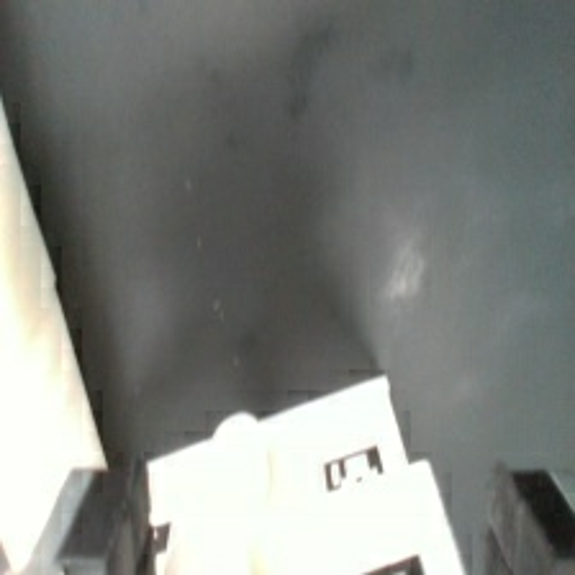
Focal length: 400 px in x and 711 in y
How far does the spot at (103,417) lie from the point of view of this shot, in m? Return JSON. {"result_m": 0.158}
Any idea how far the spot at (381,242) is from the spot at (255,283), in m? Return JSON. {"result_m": 0.047}
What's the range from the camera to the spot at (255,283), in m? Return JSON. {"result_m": 0.149}
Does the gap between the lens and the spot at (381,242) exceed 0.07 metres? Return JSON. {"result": true}
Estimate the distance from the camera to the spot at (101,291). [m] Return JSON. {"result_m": 0.145}
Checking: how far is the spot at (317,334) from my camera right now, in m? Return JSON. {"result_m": 0.156}
